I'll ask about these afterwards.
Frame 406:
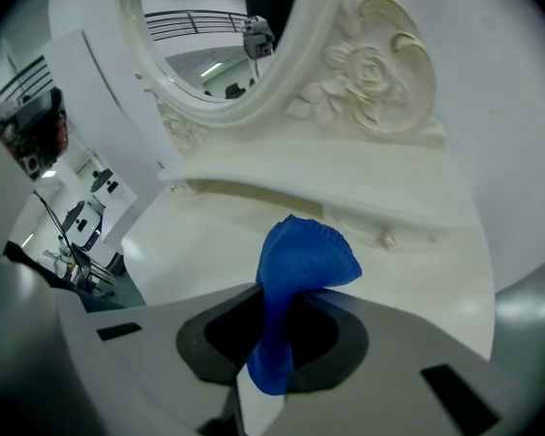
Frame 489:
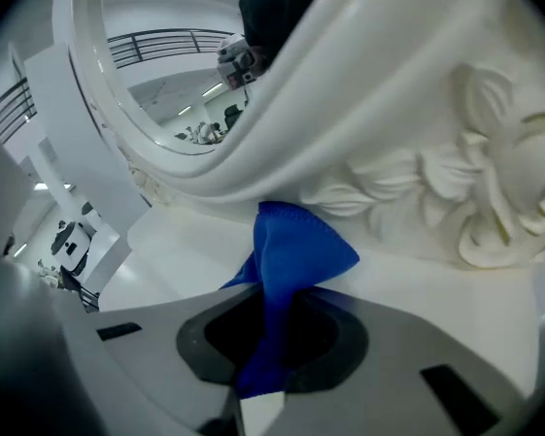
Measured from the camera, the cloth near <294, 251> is 9.6 cm away.
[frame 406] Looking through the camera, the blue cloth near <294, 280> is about 9.2 cm away.
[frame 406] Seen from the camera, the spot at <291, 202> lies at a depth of 28.5 cm.
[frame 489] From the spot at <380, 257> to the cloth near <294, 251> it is 8.1 cm.
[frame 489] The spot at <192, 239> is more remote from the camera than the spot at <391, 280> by 11.5 cm.
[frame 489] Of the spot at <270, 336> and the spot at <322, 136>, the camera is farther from the spot at <270, 336>.
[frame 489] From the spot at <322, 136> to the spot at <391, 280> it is 12.0 cm.
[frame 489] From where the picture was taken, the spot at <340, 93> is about 4.5 cm away.
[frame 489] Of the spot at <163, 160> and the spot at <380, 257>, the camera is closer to the spot at <380, 257>.
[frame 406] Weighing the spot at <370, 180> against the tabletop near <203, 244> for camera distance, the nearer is the spot at <370, 180>.
